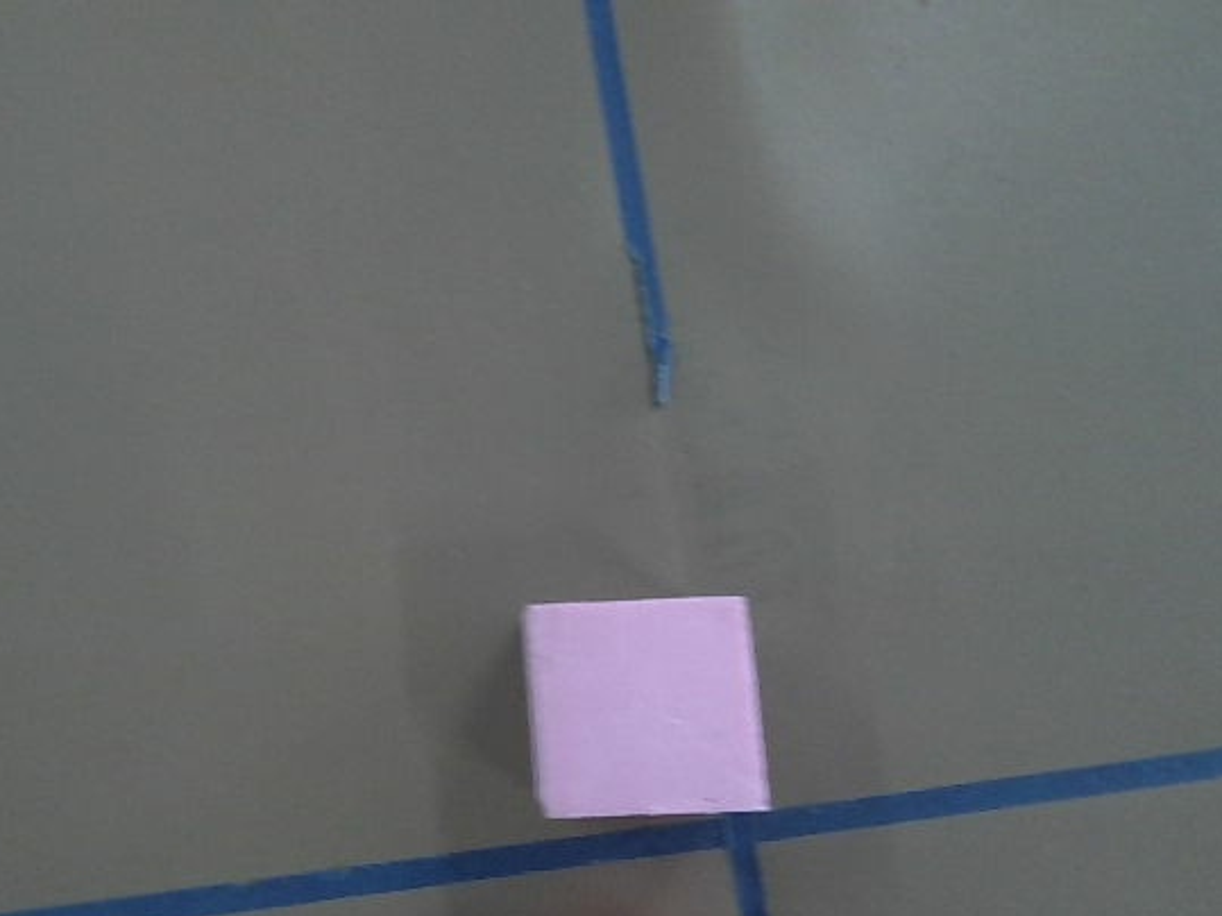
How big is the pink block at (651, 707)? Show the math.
True size: about 6.7 cm
Edge pixels: (532, 712), (758, 703)
Size in the image = sqrt((758 - 532)^2 + (712 - 703)^2) = 226 px
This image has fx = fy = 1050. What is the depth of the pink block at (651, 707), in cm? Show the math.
Depth = focal length * true size / size in the image = 1050 * 6.7 / 226 = 31.1 cm
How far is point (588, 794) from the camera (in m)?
0.308
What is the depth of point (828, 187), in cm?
40.2
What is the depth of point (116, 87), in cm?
40.5
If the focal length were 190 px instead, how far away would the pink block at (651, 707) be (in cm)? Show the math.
Depth = focal length * true size / size in the image = 190 * 6.7 / 226 = 5.6 cm
